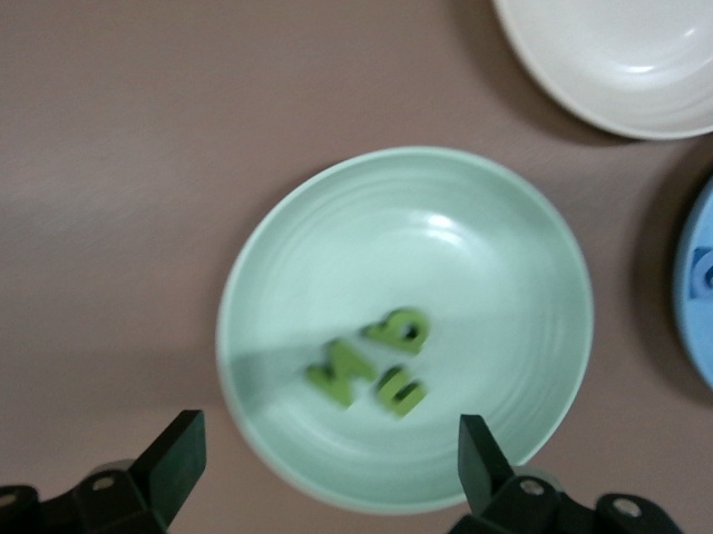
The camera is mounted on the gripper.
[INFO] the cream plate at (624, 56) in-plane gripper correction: right by 15.7 centimetres and up by 17.5 centimetres
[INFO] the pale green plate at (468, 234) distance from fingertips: 13.4 centimetres
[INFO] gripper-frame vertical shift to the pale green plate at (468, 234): up by 7.6 centimetres
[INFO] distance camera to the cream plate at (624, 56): 23.8 centimetres
